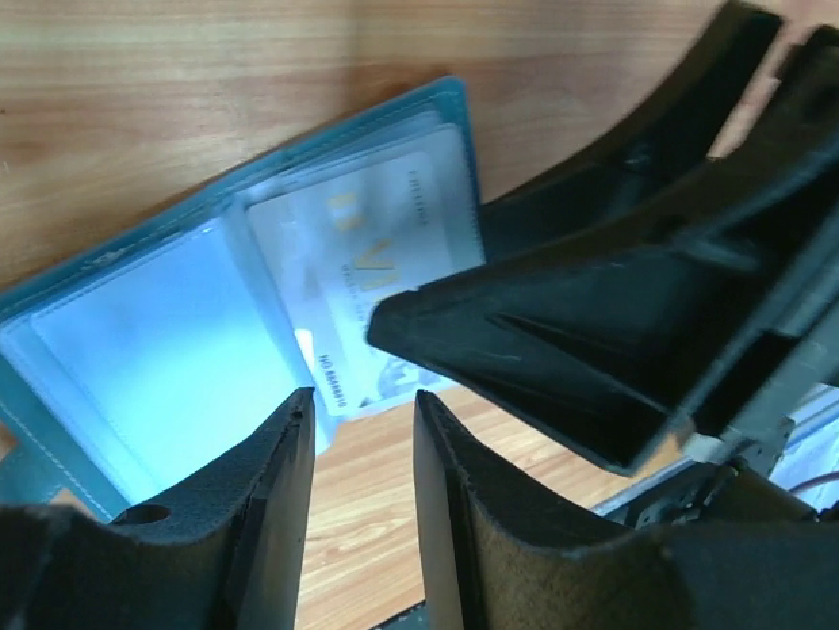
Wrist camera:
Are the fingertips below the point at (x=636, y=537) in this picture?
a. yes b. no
b. no

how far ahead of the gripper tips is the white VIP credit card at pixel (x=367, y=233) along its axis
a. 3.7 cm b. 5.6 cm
b. 5.6 cm

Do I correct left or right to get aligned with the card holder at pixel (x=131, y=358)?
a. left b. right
a. left

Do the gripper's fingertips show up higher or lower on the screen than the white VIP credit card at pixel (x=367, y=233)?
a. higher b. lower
b. lower

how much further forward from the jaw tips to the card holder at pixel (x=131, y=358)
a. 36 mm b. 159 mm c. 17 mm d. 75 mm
c. 17 mm

